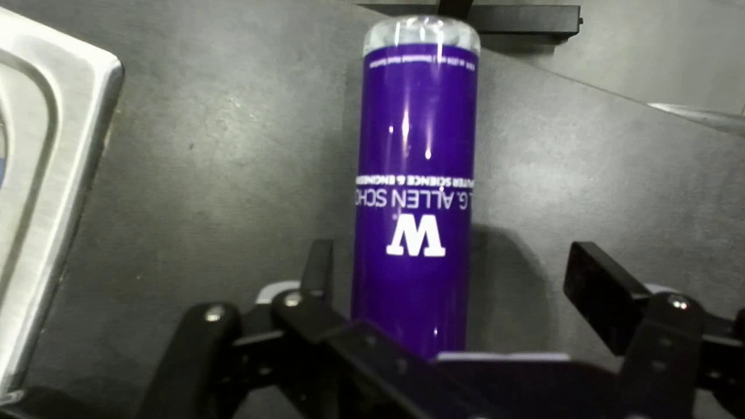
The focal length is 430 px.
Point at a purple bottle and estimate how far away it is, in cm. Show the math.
Position in the image: (417, 130)
Edge pixels: (356, 183), (471, 189)
Apparent span = √((471 - 356)² + (189 - 183)²) = 115 px
Physical span ≈ 4.4 cm
Distance = focal length × physical span / apparent span = 430 × 4.4 / 115 = 16.5 cm
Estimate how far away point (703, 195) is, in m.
0.19
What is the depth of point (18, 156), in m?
0.21
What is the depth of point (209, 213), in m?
0.21
